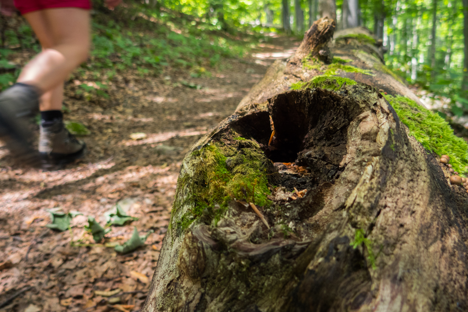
Let me know the depth of the green leaf on ground at 133,242. (in m) The green leaf on ground at 133,242 sits about 0.83 m away.
Let me know the depth of the hiking boot at 58,144. (in m) The hiking boot at 58,144 sits about 1.11 m away.
Let me know the depth of the surface at 241,263. (in m) The surface at 241,263 sits about 0.45 m away.
Let me know the depth of the surface at 25,135. (in m) The surface at 25,135 sits about 0.71 m away.
Let me know the depth of the surface at 85,266. (in m) The surface at 85,266 sits about 0.80 m away.
